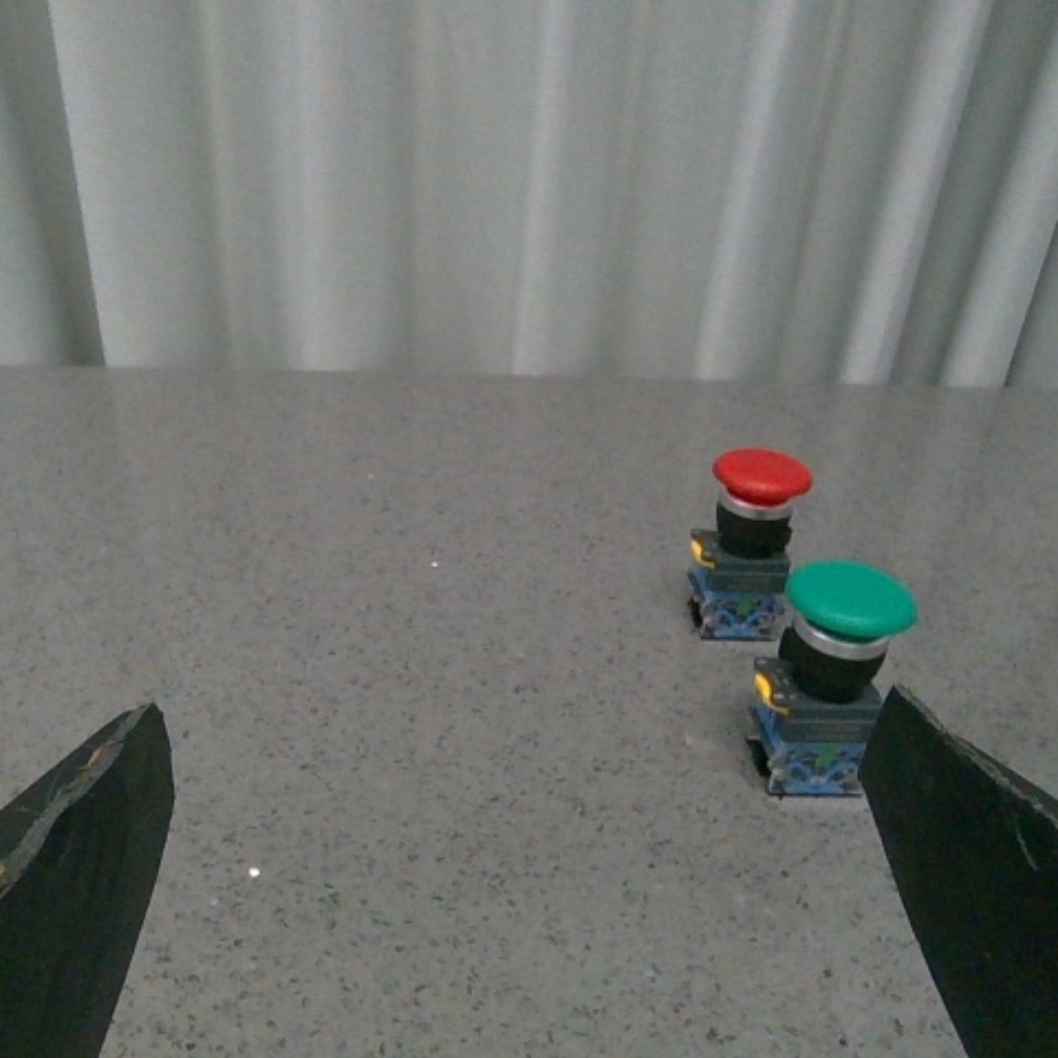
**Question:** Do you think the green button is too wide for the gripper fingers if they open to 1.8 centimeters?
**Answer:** Yes

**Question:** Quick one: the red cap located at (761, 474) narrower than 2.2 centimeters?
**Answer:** No

